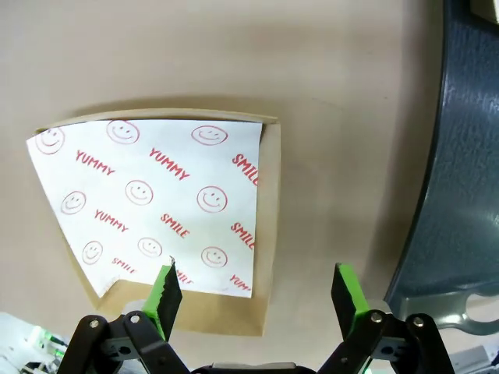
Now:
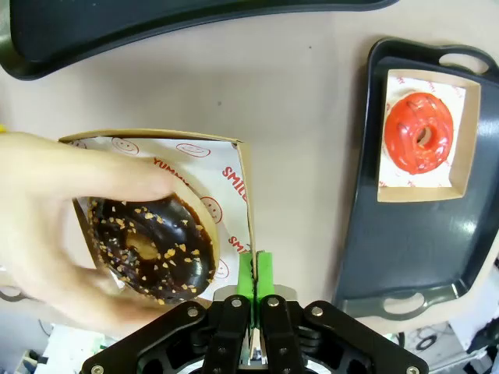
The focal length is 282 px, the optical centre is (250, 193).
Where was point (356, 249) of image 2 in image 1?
[443, 178]
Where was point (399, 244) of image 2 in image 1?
out of view
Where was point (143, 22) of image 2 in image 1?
out of view
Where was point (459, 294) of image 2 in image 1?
out of view
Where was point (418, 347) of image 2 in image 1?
hidden
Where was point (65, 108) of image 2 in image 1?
out of view
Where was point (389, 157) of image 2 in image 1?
out of view
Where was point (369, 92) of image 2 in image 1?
out of view
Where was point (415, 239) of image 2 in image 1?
out of view
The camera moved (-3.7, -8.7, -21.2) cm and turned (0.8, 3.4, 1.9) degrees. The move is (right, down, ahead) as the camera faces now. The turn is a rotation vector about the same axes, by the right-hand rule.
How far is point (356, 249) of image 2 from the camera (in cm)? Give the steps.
Match in image 1: (443, 178)
Lens distortion: too large to triangulate
Depth ≈ 36.2 cm
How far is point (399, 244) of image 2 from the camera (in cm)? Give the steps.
Match in image 1: out of view, so can't triangulate
Depth ≈ 36.0 cm
